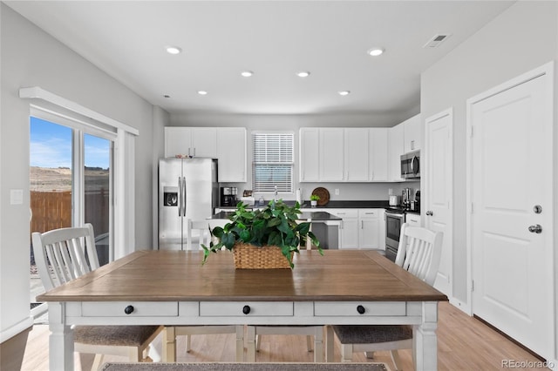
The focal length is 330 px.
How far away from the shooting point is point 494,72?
2.74 metres

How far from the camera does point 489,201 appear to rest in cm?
280

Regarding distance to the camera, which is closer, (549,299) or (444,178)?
(549,299)

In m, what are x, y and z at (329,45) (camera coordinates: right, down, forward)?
(0.49, -1.36, 3.25)

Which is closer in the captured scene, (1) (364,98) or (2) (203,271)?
(2) (203,271)

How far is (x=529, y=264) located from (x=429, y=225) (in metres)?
1.53

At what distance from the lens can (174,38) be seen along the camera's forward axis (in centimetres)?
307

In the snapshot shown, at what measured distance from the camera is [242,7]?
2557mm

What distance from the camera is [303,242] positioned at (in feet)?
5.32

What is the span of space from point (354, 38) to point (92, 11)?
2203mm

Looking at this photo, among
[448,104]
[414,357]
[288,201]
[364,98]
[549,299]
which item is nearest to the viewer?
[414,357]

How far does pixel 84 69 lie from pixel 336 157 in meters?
3.99

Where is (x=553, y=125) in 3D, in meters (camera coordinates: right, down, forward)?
(1.76, -0.38, 2.14)

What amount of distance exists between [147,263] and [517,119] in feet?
8.92

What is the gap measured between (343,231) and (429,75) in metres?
2.81

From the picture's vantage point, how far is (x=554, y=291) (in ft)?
7.01

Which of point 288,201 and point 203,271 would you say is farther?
point 288,201

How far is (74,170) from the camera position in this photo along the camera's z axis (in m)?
3.73

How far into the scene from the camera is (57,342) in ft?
4.25

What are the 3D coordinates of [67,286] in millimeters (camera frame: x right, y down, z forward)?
(-883, 421, 1398)

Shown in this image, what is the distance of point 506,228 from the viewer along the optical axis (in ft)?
8.51

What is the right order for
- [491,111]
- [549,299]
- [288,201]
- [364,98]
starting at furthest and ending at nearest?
[288,201]
[364,98]
[491,111]
[549,299]

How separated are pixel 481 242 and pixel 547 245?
722mm
